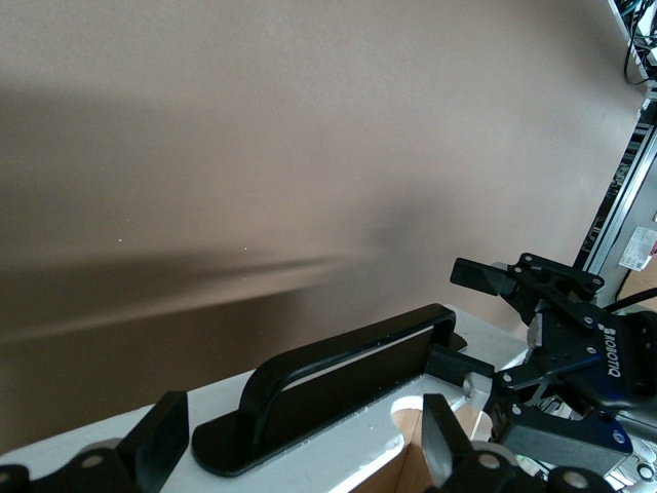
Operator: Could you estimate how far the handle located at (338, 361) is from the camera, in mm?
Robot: 212 mm
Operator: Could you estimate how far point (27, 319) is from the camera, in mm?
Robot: 226 mm
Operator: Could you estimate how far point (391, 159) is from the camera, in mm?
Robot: 404 mm
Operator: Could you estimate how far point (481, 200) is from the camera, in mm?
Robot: 601 mm
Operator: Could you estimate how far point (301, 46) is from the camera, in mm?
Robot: 279 mm
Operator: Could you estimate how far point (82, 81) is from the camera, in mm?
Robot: 199 mm
